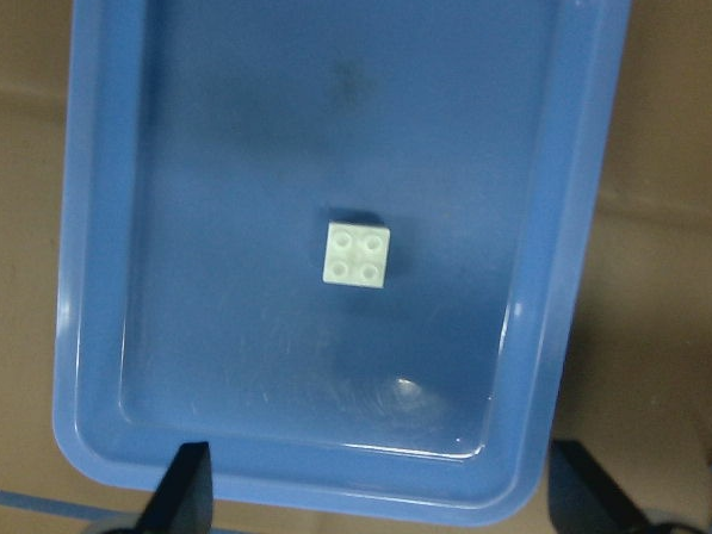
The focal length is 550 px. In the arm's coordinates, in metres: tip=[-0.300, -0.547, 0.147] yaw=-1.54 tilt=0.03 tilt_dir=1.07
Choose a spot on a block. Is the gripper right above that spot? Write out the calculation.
Block: pixel (356, 247)
Where the gripper would land: (370, 322)
Gap right in the image ≈ -0.007 m
Gap up in the image ≈ 0.045 m
Image right, in the arm's axes = (cos(yaw), sin(yaw)) = (cos(-1.54), sin(-1.54)) = (0.031, -1.000)
Image up, in the arm's axes = (-sin(yaw), cos(yaw)) = (1.000, 0.031)
Move = gap right × image right + gap up × image up = -0.007 × (0.031, -1.000) + 0.045 × (1.000, 0.031) = (0.045, 0.008) m
New position = tip + move = (-0.300, -0.547) + (0.045, 0.008) = (-0.255, -0.539) m
Length of the move = √(0.045² + 0.008²) = 0.046 m
Lined up (within 0.02 m)? 0.046 ≥ 0.02, so no
